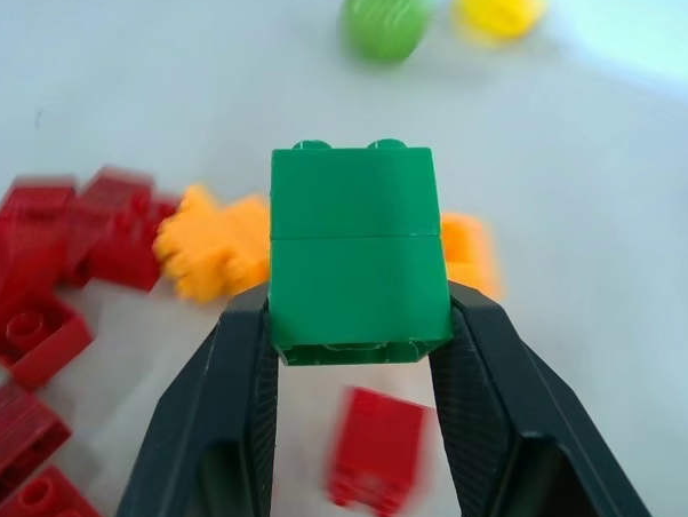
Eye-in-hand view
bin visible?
No.
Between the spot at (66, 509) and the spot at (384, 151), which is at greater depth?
spot at (66, 509)
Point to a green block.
(357, 260)
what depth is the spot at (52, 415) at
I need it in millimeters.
135
